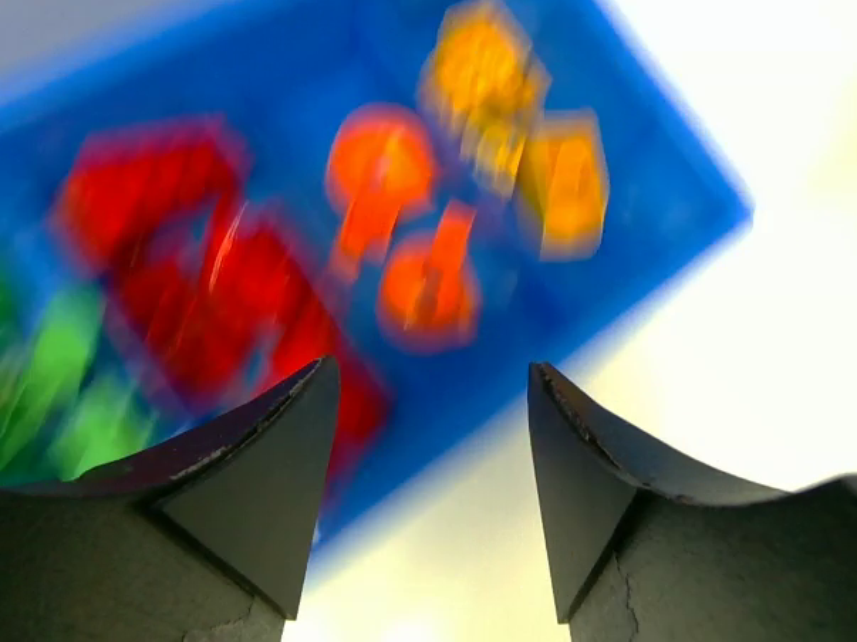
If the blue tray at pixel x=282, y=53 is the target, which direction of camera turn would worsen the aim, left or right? right
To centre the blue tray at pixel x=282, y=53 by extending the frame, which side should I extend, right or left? left
